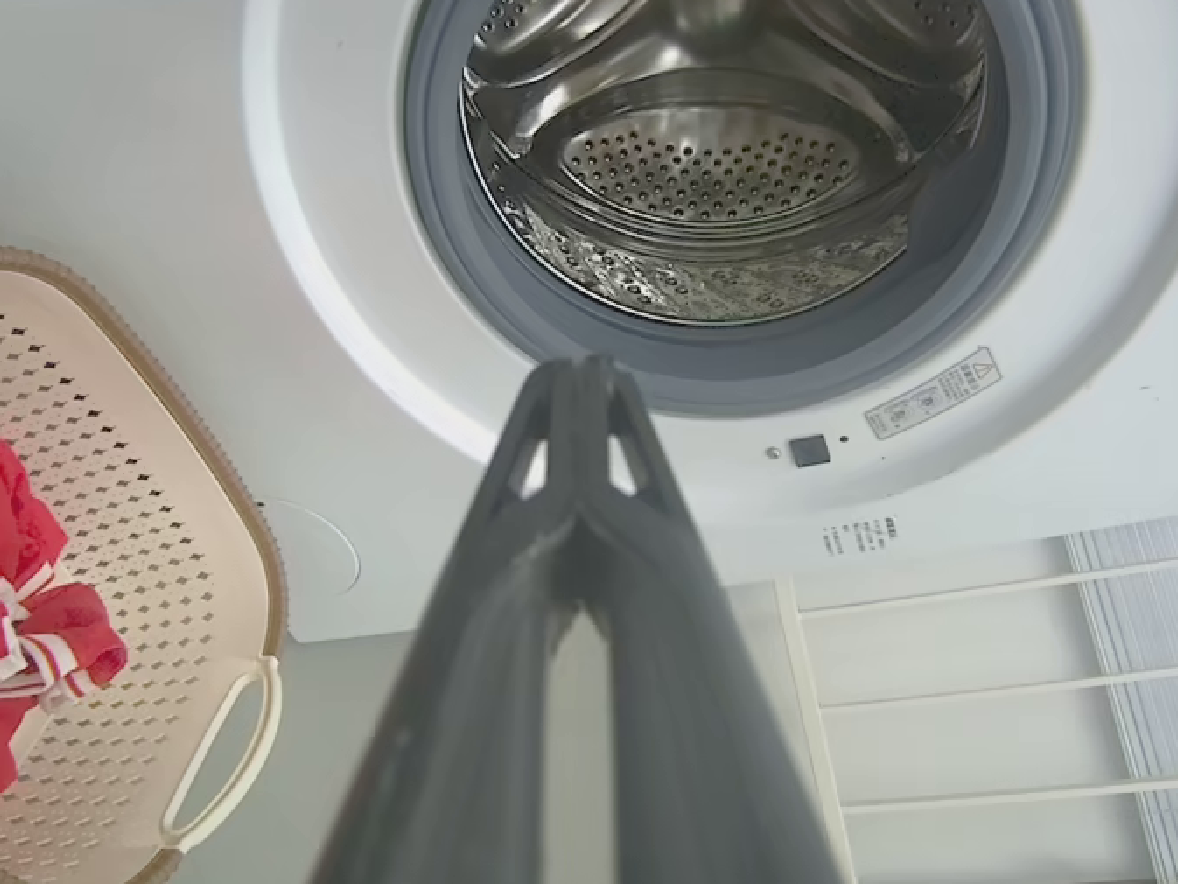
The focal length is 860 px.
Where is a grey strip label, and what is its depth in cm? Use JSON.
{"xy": [975, 373], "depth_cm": 50.7}
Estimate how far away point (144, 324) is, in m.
0.54
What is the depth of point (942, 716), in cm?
187.1
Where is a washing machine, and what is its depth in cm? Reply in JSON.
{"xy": [1108, 186], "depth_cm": 43.1}
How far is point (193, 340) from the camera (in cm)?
54.6
